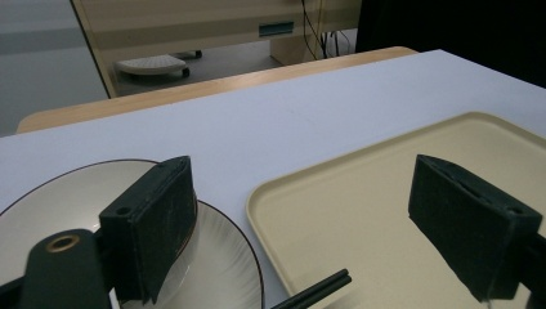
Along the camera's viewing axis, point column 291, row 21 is one hundred fifty-three centimetres out.
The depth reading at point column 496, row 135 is thirty-six centimetres.
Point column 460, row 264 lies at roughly seven centimetres from the camera.
